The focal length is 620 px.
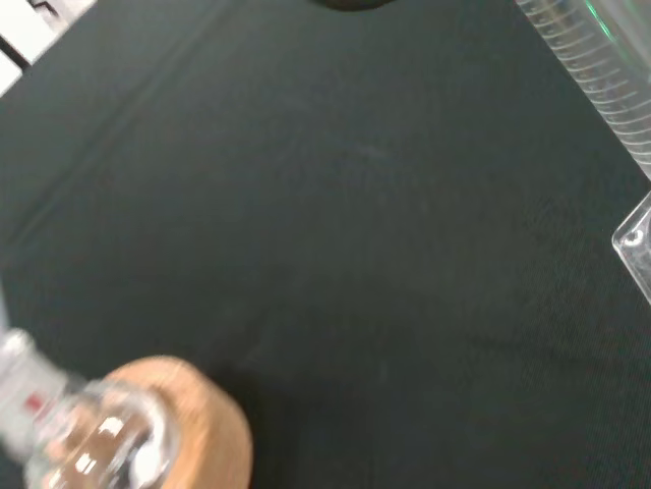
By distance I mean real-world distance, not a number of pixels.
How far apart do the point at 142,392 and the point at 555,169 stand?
0.611ft

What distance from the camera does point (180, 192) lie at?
1.236ft

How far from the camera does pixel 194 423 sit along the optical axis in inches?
8.60

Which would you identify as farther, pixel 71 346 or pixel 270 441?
pixel 71 346

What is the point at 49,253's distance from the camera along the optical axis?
397 mm

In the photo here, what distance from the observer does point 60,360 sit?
1.057 ft

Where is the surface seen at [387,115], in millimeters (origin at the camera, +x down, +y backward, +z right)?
(-70, -336, 32)

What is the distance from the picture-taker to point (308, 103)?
37.7cm

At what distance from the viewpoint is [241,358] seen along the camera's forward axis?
26.9cm

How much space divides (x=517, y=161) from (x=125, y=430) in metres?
0.19

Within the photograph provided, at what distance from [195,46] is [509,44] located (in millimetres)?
273

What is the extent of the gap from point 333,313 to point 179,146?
20.4cm

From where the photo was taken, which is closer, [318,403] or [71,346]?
[318,403]

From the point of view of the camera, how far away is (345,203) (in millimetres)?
305

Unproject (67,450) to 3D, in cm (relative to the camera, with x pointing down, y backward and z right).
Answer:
(6.4, -19.6, -8.2)

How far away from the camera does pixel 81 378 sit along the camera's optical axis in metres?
0.31

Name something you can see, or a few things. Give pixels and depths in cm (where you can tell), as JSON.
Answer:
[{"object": "flask", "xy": [92, 448], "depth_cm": 20.2}, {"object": "graduated cylinder", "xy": [605, 75]}, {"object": "cork ring", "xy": [208, 427]}]

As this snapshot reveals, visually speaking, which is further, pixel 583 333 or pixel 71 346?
pixel 71 346
